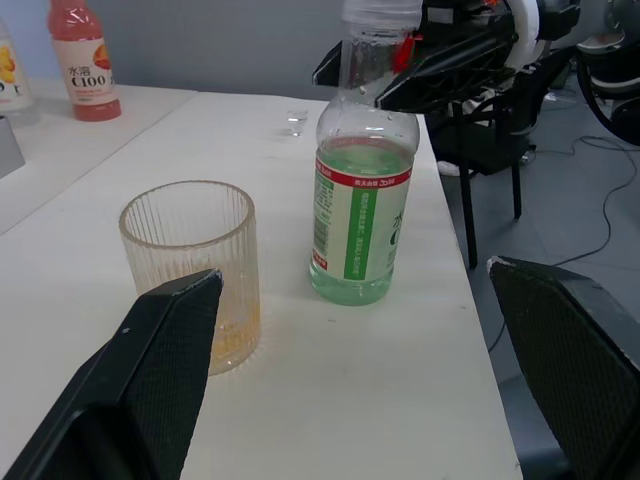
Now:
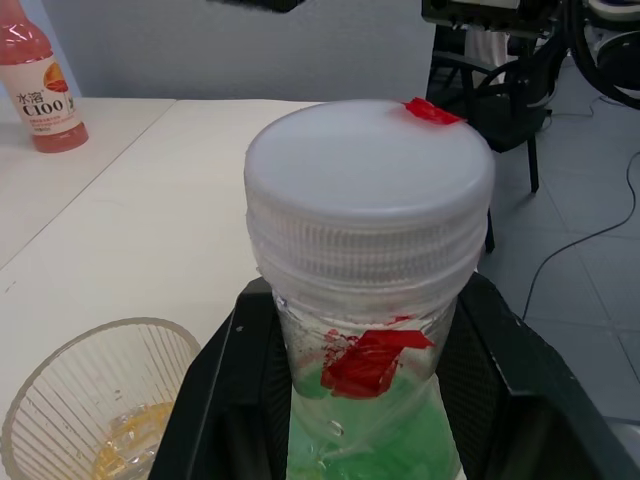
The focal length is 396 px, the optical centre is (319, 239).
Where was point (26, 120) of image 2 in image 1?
[72, 91]
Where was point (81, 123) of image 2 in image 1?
[117, 99]
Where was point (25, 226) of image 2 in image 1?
[71, 170]
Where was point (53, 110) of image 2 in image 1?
[97, 84]
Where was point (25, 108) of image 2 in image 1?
[74, 80]
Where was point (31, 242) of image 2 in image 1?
[77, 181]
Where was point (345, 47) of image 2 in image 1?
hidden
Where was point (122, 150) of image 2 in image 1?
[152, 124]
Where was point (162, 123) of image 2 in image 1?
[186, 107]
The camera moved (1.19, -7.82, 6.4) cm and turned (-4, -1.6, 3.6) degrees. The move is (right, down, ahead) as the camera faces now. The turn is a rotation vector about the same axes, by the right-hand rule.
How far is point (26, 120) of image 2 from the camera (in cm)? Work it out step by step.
Match in image 1: (72, 91)
Lens distortion: small
With the camera's turn undone = (72, 91) rotated by (4, 1.6, -3.6) degrees = (71, 77)
Disparity in x = 71 - 26 = 45 px
Pixels from centre = 71 - 319 = -248 px
Depth = (focal length * move right - pixels from centre * move ahead) / disparity = (396 * 1.19 - (-248) * 6.4) / 45 = (471.24 - (-1587.2)) / 45 = 2058.44 / 45 = 45.7 cm
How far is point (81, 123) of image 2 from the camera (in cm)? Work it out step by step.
Match in image 1: (117, 99)
Lens distortion: small
With the camera's turn undone = (117, 99) rotated by (4, 1.6, -3.6) degrees = (116, 82)
Disparity in y = 82 - 123 = -41 px
Pixels from centre = 82 - 239 = -157 px
Depth = (focal length * move down - pixels from centre * move ahead) / disparity = (396 * (-7.82) - (-157) * 6.4) / (-41) = (-3096.72 - (-1004.8)) / (-41) = -2091.92 / (-41) = 51.0 cm
